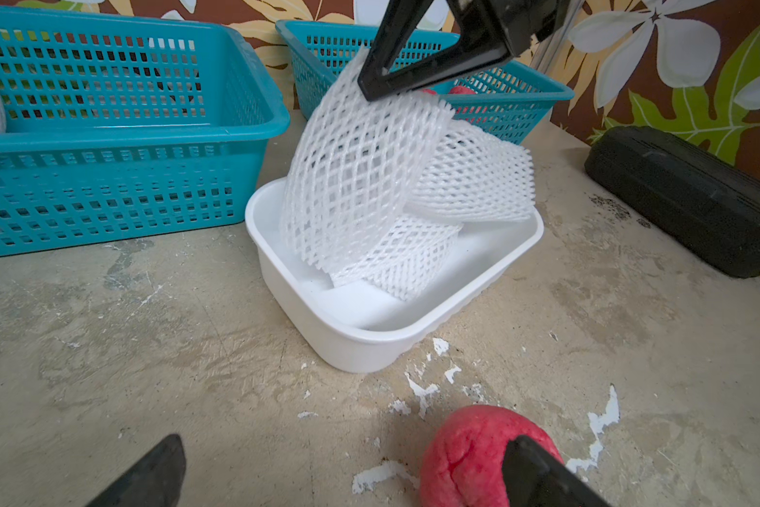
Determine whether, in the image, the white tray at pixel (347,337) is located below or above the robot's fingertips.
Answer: above
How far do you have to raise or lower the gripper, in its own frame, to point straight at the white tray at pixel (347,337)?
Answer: 2.6 cm down
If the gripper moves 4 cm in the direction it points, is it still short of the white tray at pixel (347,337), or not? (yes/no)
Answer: yes
